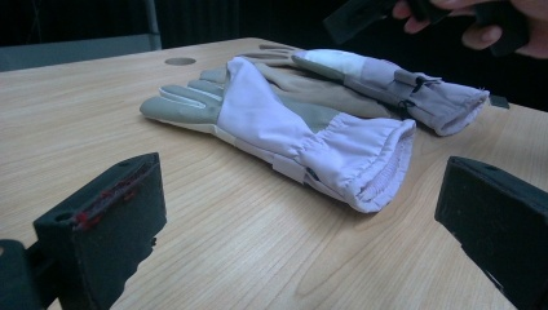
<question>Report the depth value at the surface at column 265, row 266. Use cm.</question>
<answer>Approximately 15.0 cm</answer>
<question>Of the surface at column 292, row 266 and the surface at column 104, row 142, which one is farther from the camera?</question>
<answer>The surface at column 104, row 142</answer>
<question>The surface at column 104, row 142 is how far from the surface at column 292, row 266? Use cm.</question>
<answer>Approximately 19.4 cm</answer>
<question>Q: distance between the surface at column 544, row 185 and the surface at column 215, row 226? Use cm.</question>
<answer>Approximately 26.1 cm</answer>
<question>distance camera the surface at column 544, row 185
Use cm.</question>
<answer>Approximately 22.5 cm</answer>
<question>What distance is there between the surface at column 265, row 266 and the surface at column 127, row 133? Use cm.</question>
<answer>Approximately 18.7 cm</answer>
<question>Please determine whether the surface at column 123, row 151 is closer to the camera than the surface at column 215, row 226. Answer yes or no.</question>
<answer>No</answer>
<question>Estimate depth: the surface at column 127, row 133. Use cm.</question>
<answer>Approximately 25.7 cm</answer>
